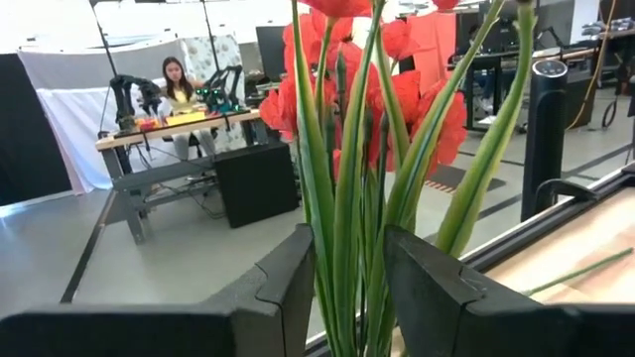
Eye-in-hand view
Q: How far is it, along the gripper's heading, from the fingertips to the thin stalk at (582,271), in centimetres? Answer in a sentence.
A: In the pointing direction, the distance still to close between the jaws and the thin stalk at (582,271) is 21.5 centimetres.
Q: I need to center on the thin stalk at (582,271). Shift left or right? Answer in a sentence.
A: From the hand's current position, the thin stalk at (582,271) is to the right.
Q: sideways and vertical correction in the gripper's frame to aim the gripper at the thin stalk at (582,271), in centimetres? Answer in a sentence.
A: The sideways and vertical offset from the gripper's axis to the thin stalk at (582,271) is 29.3 centimetres right and 16.8 centimetres down.
